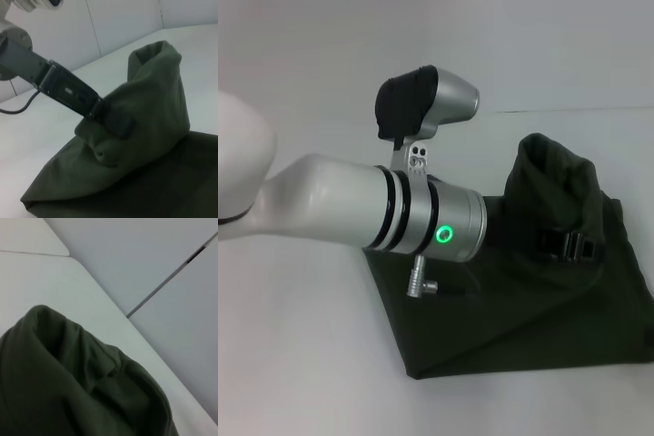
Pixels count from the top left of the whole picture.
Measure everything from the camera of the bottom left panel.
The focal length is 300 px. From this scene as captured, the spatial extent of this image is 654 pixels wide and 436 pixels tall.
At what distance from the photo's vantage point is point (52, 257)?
0.584 meters

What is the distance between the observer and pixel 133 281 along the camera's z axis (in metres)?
0.633

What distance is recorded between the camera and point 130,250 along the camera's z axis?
24.51 inches

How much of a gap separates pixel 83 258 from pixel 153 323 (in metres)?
0.208

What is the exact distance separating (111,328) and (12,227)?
25.9 cm

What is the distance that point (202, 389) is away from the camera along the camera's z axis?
2.030ft

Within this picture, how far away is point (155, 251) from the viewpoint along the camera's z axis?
1.981ft

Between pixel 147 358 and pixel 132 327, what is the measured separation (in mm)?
82

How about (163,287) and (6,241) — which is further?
(163,287)

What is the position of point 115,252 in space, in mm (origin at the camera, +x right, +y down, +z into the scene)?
(13, -154, 637)

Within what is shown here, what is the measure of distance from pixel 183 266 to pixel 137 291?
10.0 centimetres

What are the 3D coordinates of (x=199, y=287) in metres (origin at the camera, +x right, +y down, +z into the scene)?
(0.167, -0.073, 0.584)

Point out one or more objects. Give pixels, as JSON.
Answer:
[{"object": "lifted shirt", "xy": [55, 400]}]

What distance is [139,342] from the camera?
0.600m

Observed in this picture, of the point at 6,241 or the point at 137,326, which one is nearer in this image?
the point at 6,241

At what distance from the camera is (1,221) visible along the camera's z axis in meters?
0.536

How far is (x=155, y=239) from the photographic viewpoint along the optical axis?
0.598 m
